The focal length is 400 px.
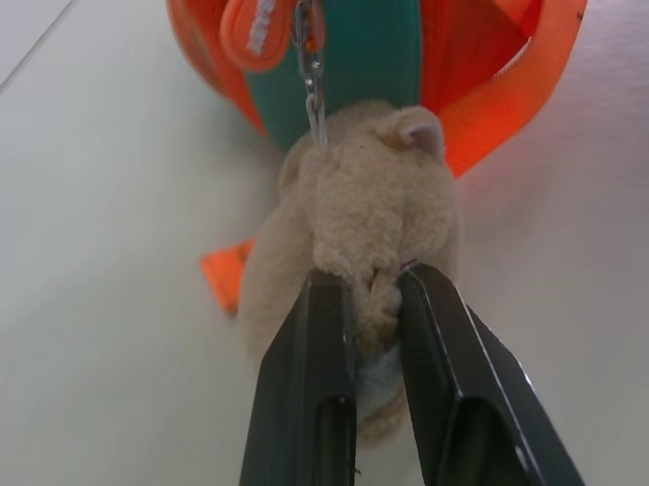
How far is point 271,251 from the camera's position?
10.1cm

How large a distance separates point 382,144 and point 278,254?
1.43 inches

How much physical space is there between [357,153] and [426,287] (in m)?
0.04

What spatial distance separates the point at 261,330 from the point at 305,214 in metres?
0.03

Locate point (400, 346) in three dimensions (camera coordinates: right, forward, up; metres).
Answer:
(0.015, 0.079, -0.020)

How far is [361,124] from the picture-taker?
100 mm

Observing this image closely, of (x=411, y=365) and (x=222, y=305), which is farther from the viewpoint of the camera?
(x=222, y=305)

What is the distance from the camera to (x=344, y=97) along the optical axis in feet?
0.38

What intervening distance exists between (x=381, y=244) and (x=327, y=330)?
0.02 meters

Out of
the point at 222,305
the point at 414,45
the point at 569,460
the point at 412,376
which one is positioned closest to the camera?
the point at 569,460

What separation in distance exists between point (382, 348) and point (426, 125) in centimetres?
5.1

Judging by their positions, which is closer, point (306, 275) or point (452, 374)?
point (452, 374)

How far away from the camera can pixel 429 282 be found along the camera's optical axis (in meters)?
0.08

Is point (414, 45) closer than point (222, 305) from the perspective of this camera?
Yes

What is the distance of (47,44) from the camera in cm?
27.1

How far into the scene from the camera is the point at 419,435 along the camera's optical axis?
71mm

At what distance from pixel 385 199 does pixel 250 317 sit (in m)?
0.04

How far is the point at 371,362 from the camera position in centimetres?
7.7

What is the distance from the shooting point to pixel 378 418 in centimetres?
8.8

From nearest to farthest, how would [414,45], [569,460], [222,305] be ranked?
[569,460] → [414,45] → [222,305]

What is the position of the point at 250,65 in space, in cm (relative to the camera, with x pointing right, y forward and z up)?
(-1.5, 8.2, 3.7)

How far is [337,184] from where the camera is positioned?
0.09m

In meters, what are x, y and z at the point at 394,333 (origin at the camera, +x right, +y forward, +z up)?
(0.014, 0.078, -0.018)
